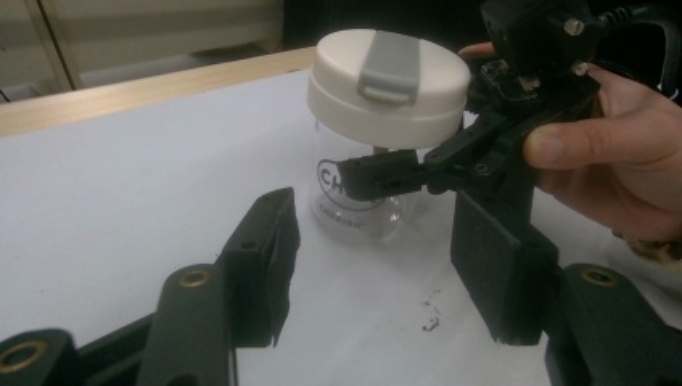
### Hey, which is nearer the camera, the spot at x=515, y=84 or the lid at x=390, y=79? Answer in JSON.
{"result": "lid at x=390, y=79"}

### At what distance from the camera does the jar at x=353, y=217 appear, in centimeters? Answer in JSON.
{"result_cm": 21.5}

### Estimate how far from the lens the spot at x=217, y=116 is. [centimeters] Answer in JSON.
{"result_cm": 32.8}

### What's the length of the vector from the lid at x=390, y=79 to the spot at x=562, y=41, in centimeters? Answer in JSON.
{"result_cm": 7.1}

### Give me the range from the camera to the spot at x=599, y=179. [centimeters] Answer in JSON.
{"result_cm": 19.0}

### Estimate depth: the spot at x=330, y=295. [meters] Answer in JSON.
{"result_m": 0.203}

